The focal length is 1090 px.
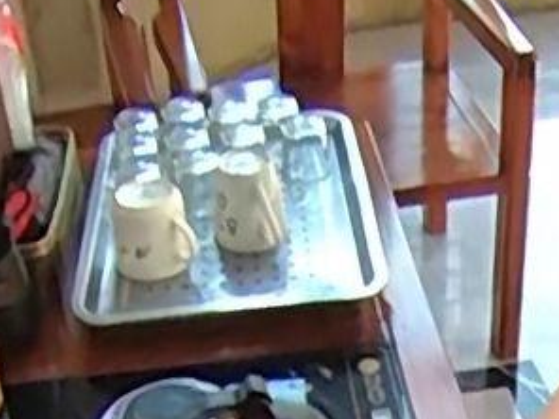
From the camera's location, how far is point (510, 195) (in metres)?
1.934

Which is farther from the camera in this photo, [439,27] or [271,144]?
[439,27]

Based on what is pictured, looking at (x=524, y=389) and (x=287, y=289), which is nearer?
(x=287, y=289)

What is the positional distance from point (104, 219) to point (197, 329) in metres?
0.217

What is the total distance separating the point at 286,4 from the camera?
2.162 m

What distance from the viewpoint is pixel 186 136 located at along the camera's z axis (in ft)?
3.830

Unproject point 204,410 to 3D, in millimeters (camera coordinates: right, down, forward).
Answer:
(-47, 127, 686)

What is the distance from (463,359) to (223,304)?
1115 mm

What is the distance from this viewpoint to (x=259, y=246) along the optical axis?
106.6 centimetres

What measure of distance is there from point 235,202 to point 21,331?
0.232m

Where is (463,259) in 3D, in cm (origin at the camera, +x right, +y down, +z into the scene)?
(40.0, 10.8, 235.1)

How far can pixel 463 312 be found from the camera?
2285mm

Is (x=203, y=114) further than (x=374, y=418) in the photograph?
Yes

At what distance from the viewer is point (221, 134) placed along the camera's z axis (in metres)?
1.177

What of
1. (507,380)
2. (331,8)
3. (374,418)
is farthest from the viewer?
(331,8)

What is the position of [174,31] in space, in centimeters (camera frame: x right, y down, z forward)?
(-20.8, -35.5, 219.4)

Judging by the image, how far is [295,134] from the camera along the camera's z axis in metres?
1.212

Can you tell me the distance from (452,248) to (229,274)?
1.425 m

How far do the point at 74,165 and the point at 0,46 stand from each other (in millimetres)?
140

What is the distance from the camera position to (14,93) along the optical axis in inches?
46.79

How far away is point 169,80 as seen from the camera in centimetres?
215.6

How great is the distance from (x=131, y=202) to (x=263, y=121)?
0.795ft

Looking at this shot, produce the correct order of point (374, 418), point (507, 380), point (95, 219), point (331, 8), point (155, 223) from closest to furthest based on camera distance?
1. point (374, 418)
2. point (155, 223)
3. point (95, 219)
4. point (507, 380)
5. point (331, 8)
